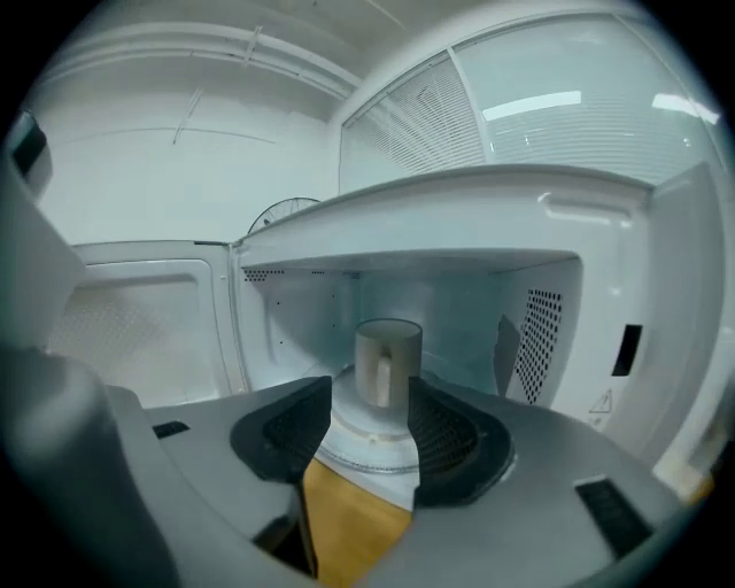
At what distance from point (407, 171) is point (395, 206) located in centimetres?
97.1

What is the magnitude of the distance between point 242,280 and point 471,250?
23.4 cm

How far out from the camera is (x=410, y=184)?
7.2cm

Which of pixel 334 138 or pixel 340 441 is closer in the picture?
pixel 340 441

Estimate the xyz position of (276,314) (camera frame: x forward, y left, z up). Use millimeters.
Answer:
(246, 141, -31)

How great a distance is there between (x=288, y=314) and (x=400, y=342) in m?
0.19

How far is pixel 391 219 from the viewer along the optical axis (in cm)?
8.1

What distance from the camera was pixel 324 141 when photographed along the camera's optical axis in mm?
1348

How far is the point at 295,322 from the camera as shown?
0.28 metres

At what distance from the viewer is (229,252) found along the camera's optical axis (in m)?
0.17

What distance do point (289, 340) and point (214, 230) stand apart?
1.29 meters

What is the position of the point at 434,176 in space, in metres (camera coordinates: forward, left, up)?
(0.064, -0.029, 0.051)

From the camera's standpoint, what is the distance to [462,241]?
66 millimetres

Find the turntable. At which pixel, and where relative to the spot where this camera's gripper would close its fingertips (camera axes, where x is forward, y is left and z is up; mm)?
(370, 451), offset (23, -9, -96)

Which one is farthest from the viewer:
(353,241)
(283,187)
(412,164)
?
(283,187)

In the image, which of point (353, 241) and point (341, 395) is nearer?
point (353, 241)

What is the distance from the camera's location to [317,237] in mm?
108

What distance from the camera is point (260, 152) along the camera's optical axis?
41.40 inches
